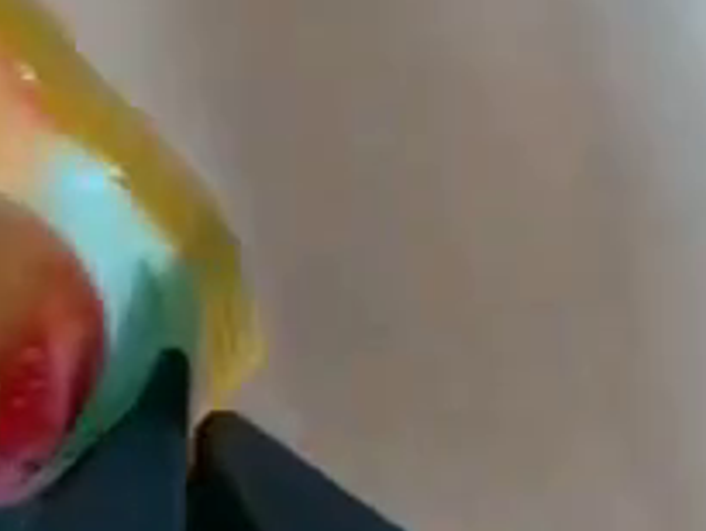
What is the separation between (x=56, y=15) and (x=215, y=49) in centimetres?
1.5

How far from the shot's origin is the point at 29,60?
9.2 centimetres

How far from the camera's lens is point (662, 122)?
113 mm

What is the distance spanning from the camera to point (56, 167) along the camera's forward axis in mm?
92

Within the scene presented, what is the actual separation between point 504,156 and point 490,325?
1.6 cm

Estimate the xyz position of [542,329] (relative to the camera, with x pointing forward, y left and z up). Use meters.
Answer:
(0.116, -0.017, -0.006)

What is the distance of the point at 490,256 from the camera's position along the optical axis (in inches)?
4.44

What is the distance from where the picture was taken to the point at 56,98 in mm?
93

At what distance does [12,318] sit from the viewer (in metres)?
0.092

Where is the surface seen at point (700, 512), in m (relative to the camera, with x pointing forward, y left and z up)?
(0.124, -0.034, -0.025)

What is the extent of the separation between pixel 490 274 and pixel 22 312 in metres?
0.046

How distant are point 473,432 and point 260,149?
0.036m

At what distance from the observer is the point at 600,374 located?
0.388 feet

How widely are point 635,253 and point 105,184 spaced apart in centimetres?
5.2

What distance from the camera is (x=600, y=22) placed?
0.360 ft

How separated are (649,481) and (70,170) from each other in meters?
0.067

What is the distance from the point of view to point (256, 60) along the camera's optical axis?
103 mm

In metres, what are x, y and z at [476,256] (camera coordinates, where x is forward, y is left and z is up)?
(0.112, -0.011, 0.001)
